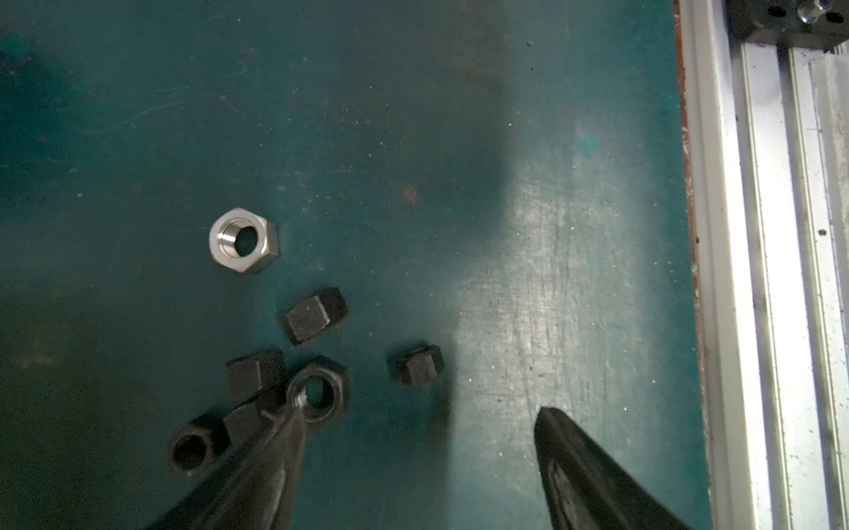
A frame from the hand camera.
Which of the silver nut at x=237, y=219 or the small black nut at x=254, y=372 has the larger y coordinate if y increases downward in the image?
the small black nut

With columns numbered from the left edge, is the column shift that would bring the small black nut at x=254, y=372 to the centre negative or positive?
positive

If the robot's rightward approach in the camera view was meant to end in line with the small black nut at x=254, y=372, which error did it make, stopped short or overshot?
overshot

